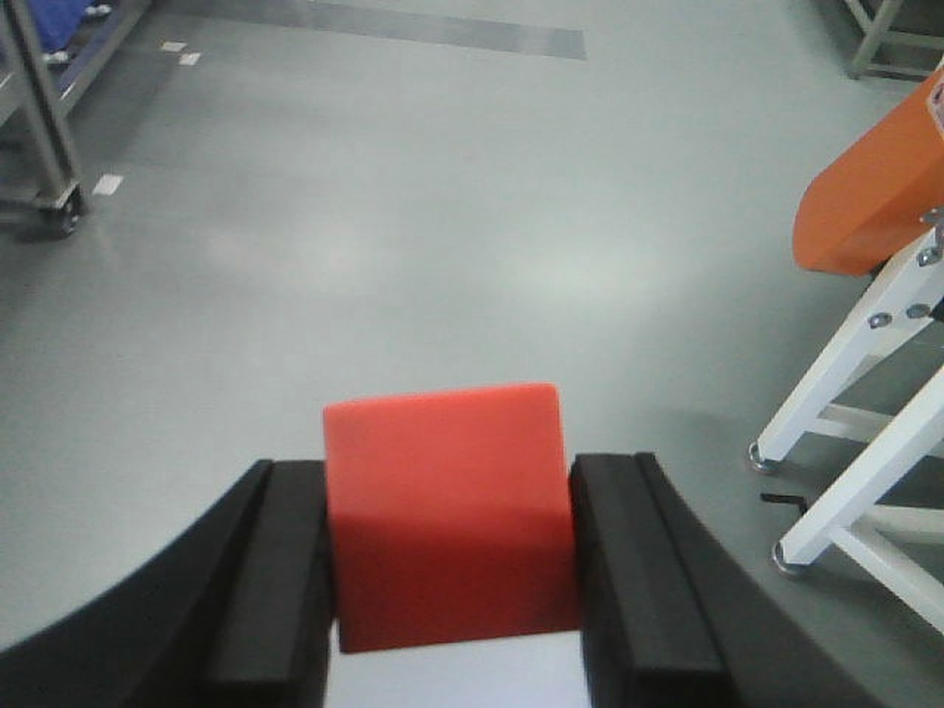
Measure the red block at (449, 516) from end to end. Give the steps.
Physical size ≈ 4.1 cm
Edges: (438, 393), (461, 640)
Size in pixels = √((461 − 438)² + (640 − 393)²) = 248 px
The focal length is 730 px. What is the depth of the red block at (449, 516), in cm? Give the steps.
Distance = focal length × physical size ÷ size in pixels = 730 × 4.1 ÷ 248 = 12.1 cm
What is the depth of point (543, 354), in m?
1.46
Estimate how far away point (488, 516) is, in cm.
11.2
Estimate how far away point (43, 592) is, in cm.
104.7
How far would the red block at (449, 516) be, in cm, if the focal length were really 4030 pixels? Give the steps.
Distance = focal length × physical size ÷ size in pixels = 4030 × 4.1 ÷ 248 = 66.6 cm
